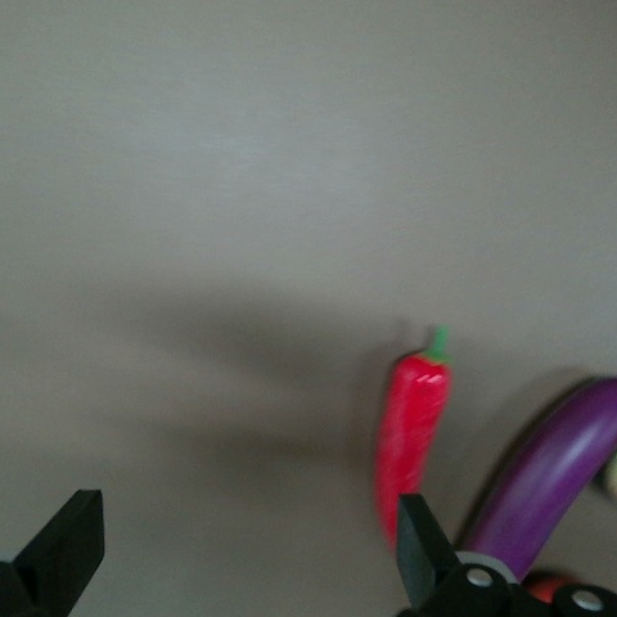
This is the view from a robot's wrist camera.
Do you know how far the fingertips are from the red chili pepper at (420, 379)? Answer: 151 mm
